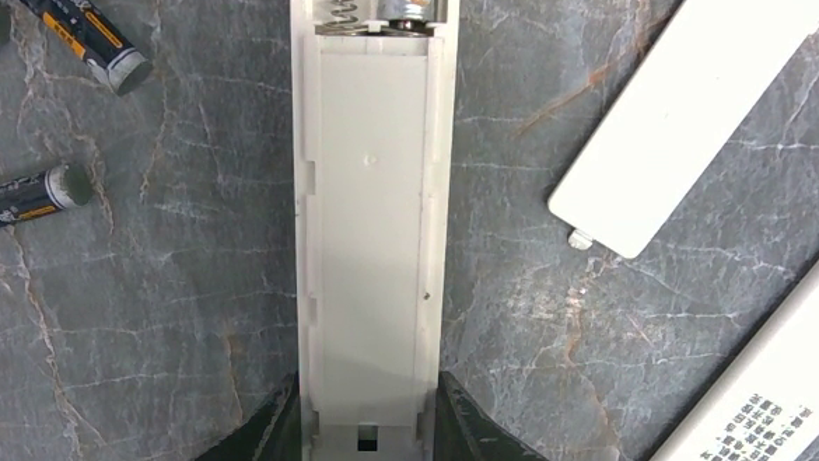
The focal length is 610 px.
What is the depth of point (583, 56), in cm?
12.3
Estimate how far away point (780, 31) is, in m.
0.116
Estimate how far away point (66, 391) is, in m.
0.160
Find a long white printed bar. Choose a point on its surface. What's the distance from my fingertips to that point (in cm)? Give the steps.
Where the fingertips would meet: pixel (368, 384), depth ~ 14.9 cm
Long white printed bar: pixel (752, 11), depth ~ 11.5 cm
Forward = object depth - fingertip depth = 11.5 - 14.9 = -3.4 cm
Right of the fingertips ~ 7.4 cm
Down from the fingertips ~ -7.5 cm
Total distance = sqrt(forward**2 + right**2 + down**2) = sqrt((-3.4)**2 + 7.4**2 + (-7.5)**2) = 11.1 cm
